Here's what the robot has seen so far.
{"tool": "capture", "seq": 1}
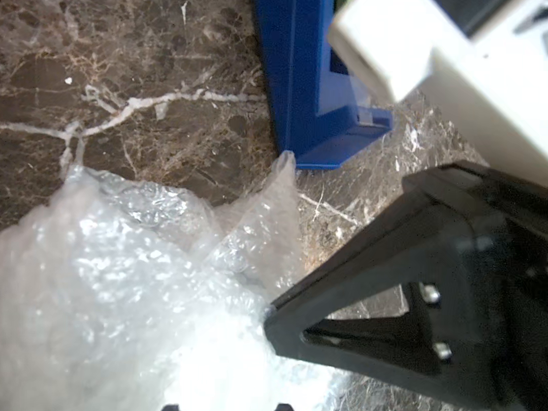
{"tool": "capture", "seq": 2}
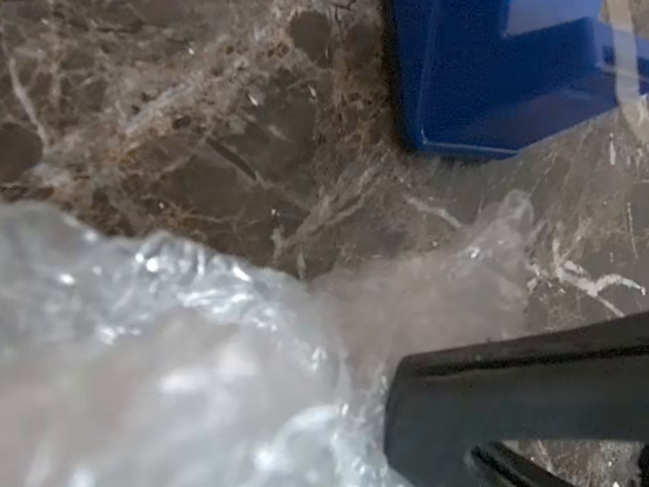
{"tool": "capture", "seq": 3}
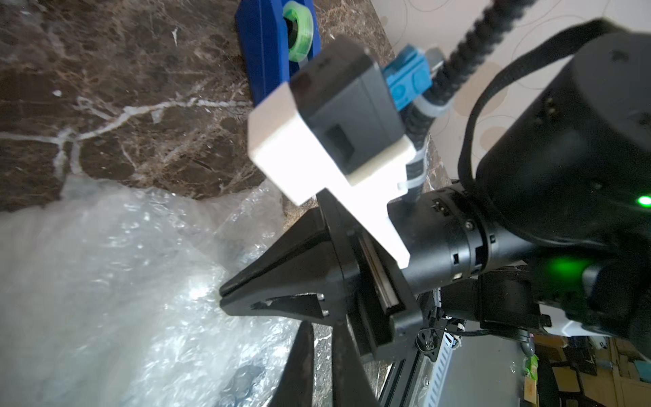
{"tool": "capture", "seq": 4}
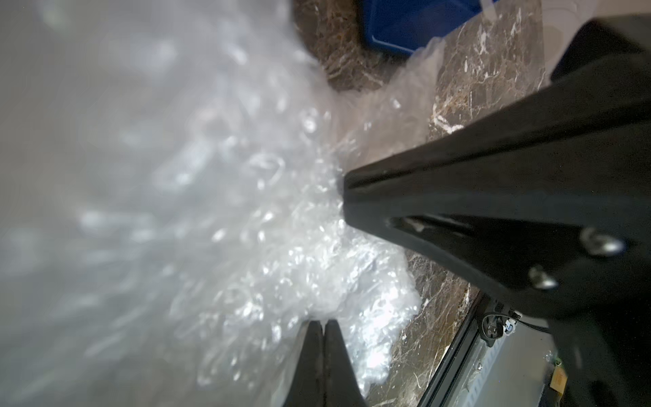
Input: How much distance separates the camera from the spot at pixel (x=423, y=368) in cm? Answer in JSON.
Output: {"value_cm": 24.3}
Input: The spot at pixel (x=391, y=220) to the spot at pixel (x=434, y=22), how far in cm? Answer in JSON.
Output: {"value_cm": 13.3}
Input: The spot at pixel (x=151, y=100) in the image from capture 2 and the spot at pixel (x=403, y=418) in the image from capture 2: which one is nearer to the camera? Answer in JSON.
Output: {"value": "spot at pixel (x=403, y=418) in the image from capture 2"}
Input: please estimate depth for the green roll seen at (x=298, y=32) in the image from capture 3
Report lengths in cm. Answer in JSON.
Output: {"value_cm": 21.0}
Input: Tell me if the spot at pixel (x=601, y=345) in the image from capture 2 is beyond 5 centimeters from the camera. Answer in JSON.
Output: {"value": true}
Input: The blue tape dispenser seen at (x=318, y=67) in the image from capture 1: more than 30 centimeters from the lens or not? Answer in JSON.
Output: {"value": false}
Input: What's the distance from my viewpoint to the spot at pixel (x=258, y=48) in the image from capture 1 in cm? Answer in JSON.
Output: {"value_cm": 28.3}
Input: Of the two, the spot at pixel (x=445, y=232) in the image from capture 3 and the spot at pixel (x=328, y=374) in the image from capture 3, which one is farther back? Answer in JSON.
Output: {"value": "spot at pixel (x=328, y=374) in the image from capture 3"}
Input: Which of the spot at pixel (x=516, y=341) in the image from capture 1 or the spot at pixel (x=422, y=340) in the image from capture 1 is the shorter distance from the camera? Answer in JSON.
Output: {"value": "spot at pixel (x=516, y=341) in the image from capture 1"}
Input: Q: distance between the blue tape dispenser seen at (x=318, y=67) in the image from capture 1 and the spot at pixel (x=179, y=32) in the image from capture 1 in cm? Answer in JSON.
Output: {"value_cm": 10.0}
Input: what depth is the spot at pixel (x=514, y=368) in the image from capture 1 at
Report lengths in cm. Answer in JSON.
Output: {"value_cm": 11.6}
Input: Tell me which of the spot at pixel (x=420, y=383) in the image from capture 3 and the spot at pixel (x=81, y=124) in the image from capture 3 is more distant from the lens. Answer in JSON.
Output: {"value": "spot at pixel (x=420, y=383) in the image from capture 3"}
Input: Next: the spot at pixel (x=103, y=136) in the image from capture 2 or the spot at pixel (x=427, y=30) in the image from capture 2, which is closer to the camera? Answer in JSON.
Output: {"value": "spot at pixel (x=103, y=136) in the image from capture 2"}
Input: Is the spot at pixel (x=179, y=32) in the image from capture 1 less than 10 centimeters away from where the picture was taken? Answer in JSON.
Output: {"value": false}
